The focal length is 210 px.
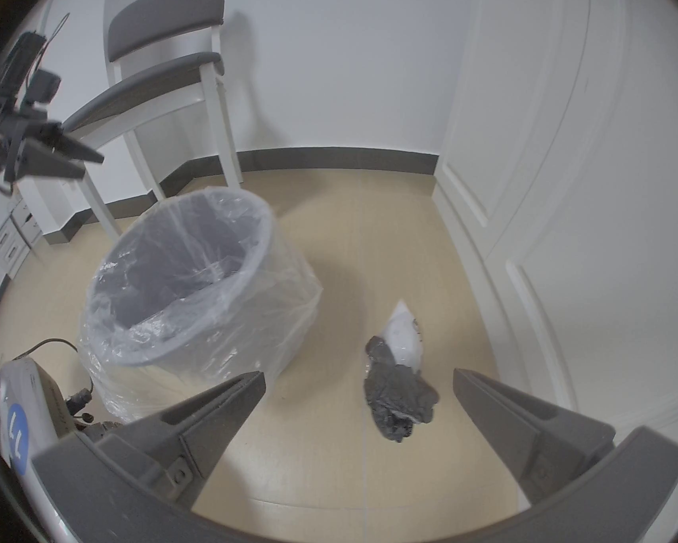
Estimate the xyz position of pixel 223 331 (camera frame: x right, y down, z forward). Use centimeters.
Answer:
(-8.3, 4.2, 13.3)

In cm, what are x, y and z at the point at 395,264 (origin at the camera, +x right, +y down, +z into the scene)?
(13.3, -1.6, 47.4)

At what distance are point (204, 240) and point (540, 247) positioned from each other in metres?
0.48

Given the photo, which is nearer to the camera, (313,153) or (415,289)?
(415,289)

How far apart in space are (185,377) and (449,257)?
554 mm

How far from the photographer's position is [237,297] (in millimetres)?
140

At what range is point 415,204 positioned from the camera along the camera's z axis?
2.112 ft

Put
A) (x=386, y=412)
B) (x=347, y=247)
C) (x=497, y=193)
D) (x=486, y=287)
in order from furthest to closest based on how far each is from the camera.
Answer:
(x=347, y=247)
(x=486, y=287)
(x=497, y=193)
(x=386, y=412)

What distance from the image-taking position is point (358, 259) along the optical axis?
0.48 metres

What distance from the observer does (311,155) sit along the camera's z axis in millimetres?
777

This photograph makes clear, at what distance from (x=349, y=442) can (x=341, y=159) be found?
0.89 metres

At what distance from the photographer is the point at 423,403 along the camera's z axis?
0.19 metres

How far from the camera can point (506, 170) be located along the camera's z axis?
27.3 centimetres

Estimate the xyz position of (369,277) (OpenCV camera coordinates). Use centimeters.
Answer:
(6.8, 1.3, 45.2)

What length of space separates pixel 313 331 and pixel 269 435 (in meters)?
0.19

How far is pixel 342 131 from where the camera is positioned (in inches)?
27.44

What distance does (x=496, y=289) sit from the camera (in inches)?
12.29

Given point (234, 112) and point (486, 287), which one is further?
point (234, 112)

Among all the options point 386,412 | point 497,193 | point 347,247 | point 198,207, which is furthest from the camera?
point 347,247

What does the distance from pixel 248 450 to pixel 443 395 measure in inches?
12.94

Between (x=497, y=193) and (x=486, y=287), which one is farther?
(x=486, y=287)

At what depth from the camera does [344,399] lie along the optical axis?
296 mm

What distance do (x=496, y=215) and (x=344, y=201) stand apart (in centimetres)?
45.1
